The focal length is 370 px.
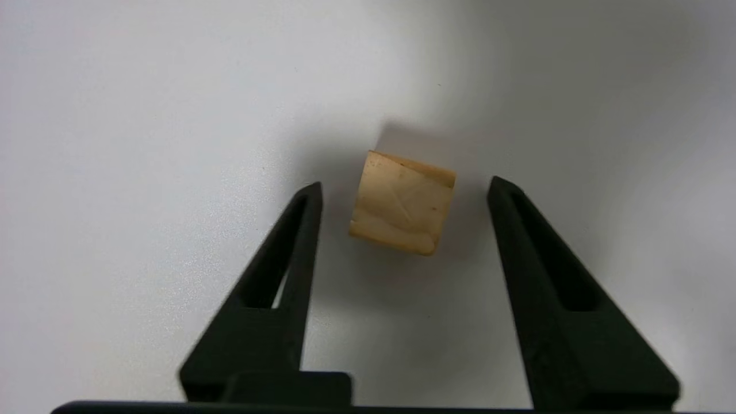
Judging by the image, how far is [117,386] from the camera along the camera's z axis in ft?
0.473

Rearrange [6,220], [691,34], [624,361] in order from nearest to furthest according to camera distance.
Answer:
1. [624,361]
2. [691,34]
3. [6,220]

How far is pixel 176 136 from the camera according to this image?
133 mm

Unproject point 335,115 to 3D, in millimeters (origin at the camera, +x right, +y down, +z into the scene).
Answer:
(-12, -32, 129)

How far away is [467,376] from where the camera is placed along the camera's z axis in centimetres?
13.5

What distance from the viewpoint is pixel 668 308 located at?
128 mm

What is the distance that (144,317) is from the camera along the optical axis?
0.140 m

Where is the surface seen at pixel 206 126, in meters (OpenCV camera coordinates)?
(-0.058, -0.029, 0.132)

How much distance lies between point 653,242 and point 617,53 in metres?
0.065

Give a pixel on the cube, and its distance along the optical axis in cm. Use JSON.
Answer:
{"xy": [402, 201], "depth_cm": 10.4}

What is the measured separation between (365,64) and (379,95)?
0.038ft

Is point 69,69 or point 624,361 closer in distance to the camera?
point 624,361

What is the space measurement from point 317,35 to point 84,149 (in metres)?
0.095

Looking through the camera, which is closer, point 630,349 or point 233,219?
point 630,349

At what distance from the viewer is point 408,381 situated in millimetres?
137

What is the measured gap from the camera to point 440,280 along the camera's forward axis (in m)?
0.132

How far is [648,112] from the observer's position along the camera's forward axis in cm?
12.3

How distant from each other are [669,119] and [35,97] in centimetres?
22.1
